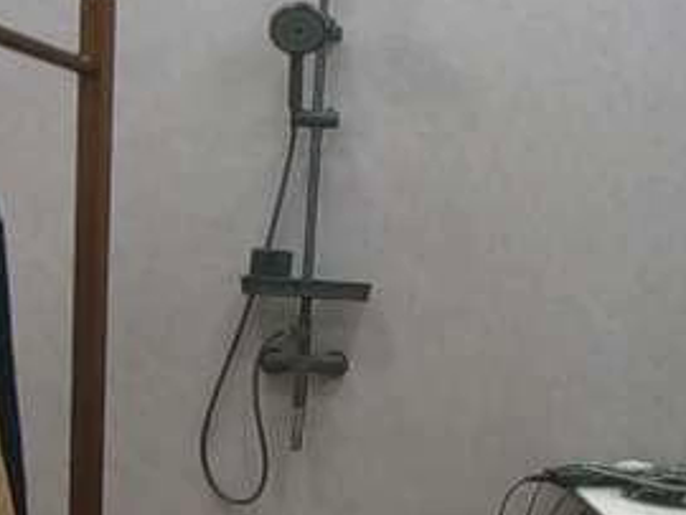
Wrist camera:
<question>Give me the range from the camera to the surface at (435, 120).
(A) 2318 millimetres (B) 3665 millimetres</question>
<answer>(A)</answer>
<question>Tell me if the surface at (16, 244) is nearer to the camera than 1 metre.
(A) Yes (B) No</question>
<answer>(B)</answer>
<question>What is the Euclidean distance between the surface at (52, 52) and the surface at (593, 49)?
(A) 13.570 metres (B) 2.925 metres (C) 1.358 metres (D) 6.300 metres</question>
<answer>(C)</answer>
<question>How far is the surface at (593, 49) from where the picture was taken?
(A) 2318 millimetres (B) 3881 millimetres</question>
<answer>(A)</answer>
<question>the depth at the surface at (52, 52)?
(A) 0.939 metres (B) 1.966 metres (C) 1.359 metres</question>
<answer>(C)</answer>
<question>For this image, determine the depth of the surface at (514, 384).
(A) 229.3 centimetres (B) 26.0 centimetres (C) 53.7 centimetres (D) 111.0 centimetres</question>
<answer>(A)</answer>
